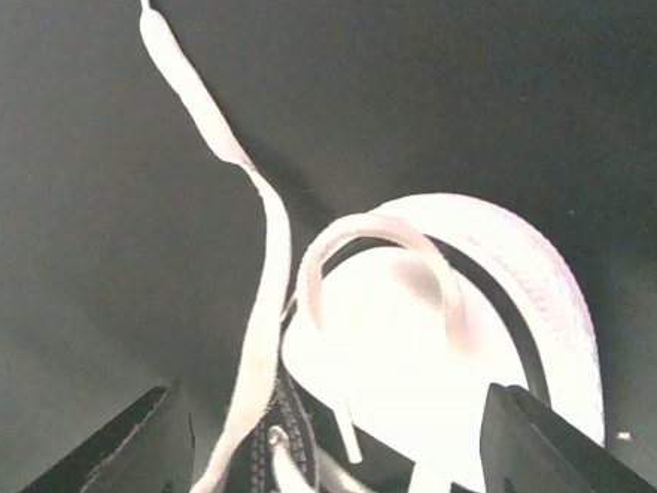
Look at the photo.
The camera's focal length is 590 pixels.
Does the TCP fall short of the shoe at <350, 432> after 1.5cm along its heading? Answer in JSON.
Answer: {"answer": true}
